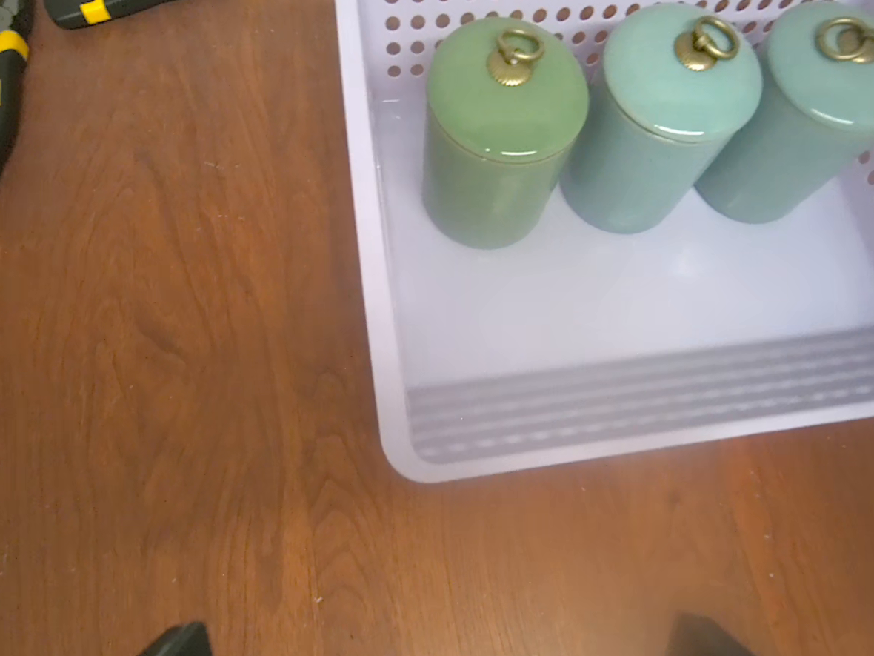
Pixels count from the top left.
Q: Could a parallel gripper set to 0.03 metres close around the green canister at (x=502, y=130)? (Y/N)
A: N
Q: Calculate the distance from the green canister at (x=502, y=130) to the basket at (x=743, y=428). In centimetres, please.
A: 16.1 centimetres
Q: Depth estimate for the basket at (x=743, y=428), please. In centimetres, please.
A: 20.5 centimetres
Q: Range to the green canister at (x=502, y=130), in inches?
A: 9.1 inches
